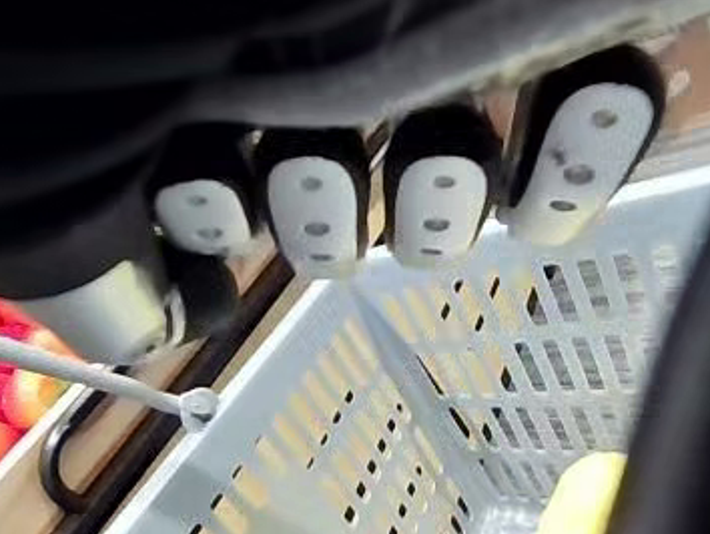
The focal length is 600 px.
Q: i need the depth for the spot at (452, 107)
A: About 8.1 cm
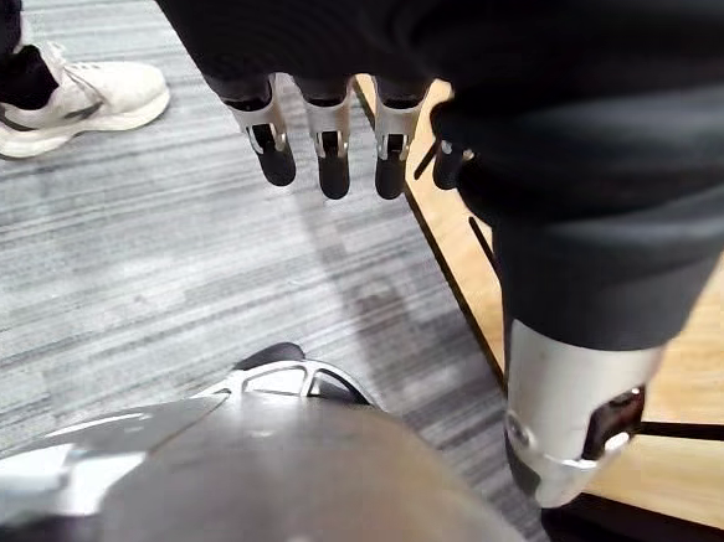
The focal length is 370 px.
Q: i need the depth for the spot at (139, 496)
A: About 10.7 cm
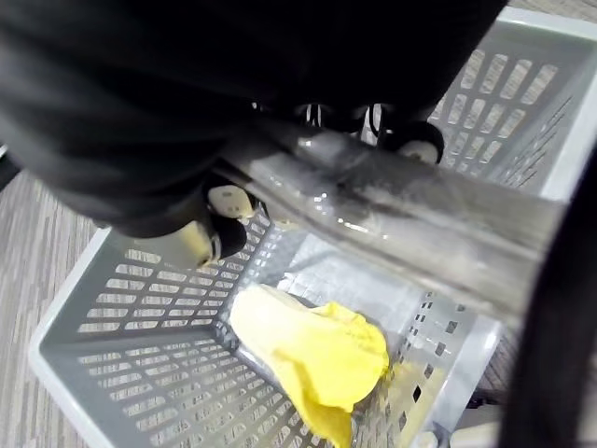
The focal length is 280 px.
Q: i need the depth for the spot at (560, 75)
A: About 16.4 cm
